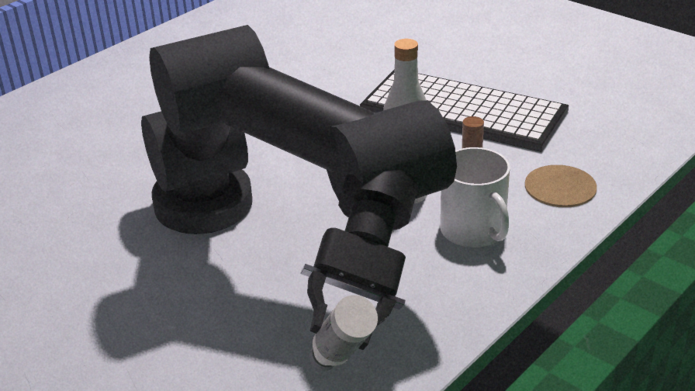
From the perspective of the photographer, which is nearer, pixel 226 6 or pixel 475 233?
pixel 475 233

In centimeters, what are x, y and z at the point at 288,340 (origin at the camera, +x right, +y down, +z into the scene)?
(-6.9, 16.9, 115.1)

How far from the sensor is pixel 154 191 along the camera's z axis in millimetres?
1350

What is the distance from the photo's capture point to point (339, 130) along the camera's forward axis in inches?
41.22

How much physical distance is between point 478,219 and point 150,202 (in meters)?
0.466

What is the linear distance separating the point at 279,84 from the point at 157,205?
328 mm

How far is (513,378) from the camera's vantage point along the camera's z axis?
229.3cm

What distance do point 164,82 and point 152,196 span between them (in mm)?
277

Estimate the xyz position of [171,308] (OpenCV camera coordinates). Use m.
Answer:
(-0.216, 0.138, 1.205)

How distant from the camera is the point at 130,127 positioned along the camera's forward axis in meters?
1.558

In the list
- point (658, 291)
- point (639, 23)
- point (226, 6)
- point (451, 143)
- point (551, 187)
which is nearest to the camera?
point (658, 291)

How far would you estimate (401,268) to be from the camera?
101.5cm

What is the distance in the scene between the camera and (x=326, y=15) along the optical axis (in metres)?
1.869

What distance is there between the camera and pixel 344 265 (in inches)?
39.17

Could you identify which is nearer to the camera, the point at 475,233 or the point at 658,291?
the point at 658,291

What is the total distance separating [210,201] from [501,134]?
45.1 centimetres

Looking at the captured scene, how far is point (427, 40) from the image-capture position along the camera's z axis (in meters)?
1.766

